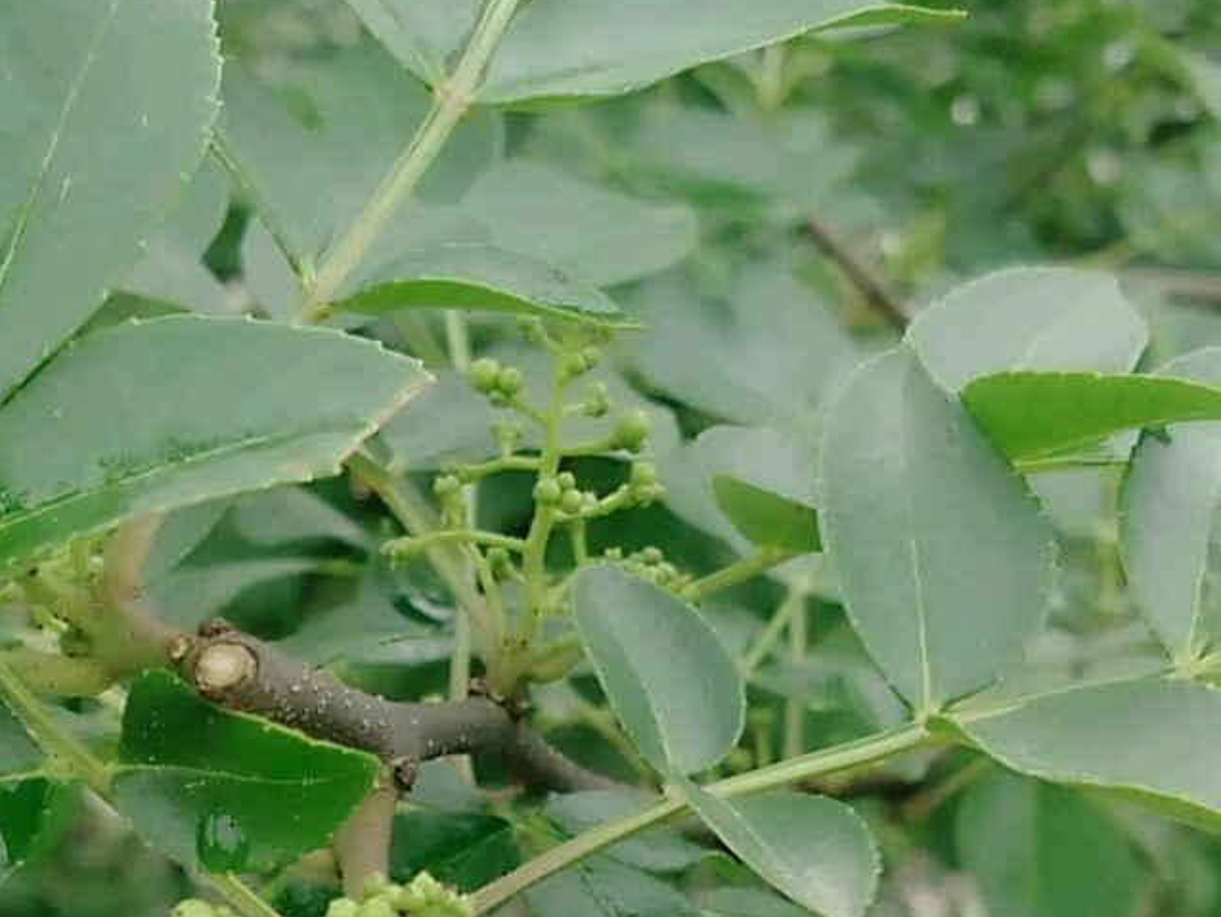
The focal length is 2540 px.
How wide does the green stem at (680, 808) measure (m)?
0.002 m
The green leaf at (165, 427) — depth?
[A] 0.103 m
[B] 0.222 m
[B]
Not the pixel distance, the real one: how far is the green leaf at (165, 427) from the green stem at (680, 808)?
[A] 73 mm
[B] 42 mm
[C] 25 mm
[A]
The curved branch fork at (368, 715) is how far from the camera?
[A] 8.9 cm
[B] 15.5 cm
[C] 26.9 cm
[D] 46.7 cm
[C]
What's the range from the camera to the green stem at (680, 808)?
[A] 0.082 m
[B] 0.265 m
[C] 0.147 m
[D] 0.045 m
[B]
